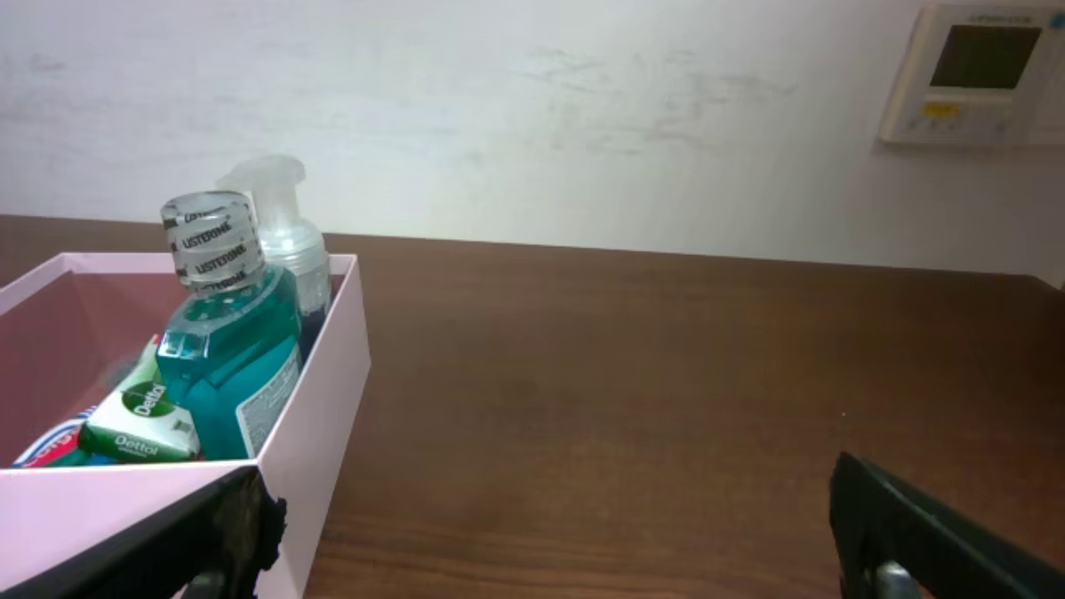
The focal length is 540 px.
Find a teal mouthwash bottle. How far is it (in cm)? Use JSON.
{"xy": [227, 358], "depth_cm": 21.9}
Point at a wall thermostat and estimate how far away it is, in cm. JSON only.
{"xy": [982, 65], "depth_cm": 50.8}
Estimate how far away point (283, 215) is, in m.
0.295
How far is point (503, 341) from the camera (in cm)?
44.8
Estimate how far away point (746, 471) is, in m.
0.333
